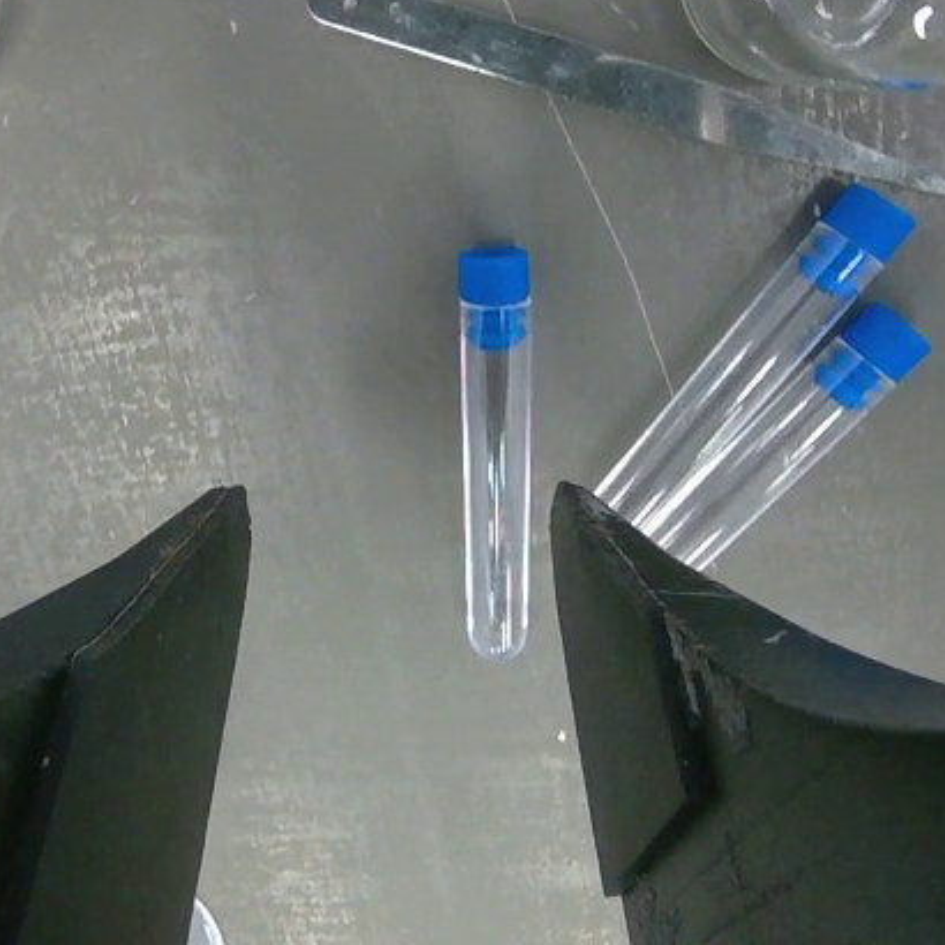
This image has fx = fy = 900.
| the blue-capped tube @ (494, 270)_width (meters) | 0.013 |
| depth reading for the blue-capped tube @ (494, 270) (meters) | 0.159 |
